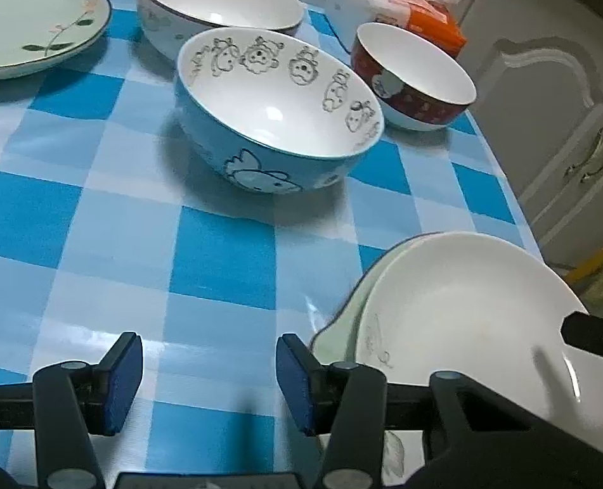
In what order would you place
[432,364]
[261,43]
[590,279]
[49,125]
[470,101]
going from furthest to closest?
[590,279] → [470,101] → [261,43] → [49,125] → [432,364]

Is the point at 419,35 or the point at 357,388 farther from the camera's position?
the point at 419,35

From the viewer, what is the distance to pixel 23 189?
0.221 meters

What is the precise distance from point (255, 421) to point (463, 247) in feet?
0.453

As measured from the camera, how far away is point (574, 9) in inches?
20.15

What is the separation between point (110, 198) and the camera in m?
0.239

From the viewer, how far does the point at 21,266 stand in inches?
7.71

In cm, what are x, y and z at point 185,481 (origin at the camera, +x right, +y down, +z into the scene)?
(-1.5, 3.4, 5.9)

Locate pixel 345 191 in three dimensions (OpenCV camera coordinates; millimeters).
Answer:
(30, -35, 313)

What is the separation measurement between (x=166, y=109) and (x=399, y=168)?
0.584ft

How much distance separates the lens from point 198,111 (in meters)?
0.215

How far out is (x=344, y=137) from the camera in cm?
29.1

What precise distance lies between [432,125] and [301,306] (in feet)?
0.677

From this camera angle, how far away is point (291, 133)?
0.307 m

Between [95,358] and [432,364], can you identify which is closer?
[95,358]

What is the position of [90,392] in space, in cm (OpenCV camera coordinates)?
(-4.5, 3.3, 9.3)

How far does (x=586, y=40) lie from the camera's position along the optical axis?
1.814ft

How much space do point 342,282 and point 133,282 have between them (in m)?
0.115

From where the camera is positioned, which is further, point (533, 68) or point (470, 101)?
point (533, 68)

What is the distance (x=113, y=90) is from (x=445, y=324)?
25.7 centimetres

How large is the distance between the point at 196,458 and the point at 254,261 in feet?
0.359

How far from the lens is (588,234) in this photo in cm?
96.1

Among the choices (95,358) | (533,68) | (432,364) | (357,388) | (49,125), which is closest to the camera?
(357,388)
